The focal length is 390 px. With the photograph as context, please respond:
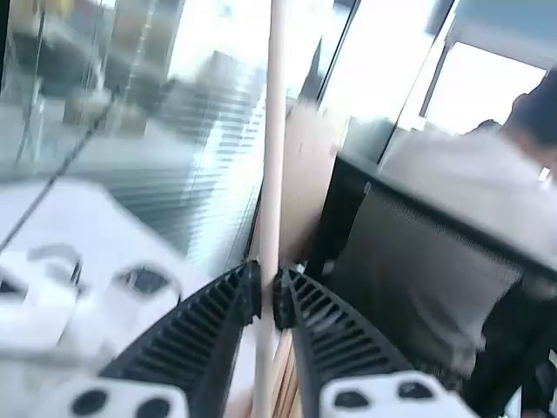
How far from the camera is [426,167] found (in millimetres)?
886

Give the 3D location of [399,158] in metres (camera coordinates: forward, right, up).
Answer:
(0.931, 0.264, 0.119)

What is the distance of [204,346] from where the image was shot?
0.093m

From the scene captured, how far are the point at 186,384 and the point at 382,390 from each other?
0.130ft

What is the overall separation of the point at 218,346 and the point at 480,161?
0.873 m

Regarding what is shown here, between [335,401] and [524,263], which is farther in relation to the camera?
[524,263]

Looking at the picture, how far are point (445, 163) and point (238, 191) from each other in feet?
2.115

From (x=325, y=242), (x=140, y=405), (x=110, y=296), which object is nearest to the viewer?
(x=140, y=405)

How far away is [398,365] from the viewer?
86 mm

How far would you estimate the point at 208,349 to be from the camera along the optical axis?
92mm

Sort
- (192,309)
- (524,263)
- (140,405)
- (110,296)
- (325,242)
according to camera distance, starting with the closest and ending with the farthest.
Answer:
1. (140,405)
2. (192,309)
3. (110,296)
4. (524,263)
5. (325,242)

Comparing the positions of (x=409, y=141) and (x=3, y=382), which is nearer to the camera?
(x=3, y=382)

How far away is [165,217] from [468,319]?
0.777 meters

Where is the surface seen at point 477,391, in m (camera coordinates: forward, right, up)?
(0.749, 0.361, -0.346)

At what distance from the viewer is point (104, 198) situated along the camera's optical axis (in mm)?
761

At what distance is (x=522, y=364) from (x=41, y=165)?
0.988m

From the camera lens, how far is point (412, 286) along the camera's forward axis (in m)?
0.796

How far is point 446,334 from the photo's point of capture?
0.772m

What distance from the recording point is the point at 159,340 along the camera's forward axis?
0.093 metres

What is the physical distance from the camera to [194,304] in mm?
107

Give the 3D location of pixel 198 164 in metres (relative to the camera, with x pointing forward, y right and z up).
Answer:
(1.112, -0.251, 0.128)

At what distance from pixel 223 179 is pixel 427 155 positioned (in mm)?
602

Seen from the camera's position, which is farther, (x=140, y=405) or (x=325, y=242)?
(x=325, y=242)
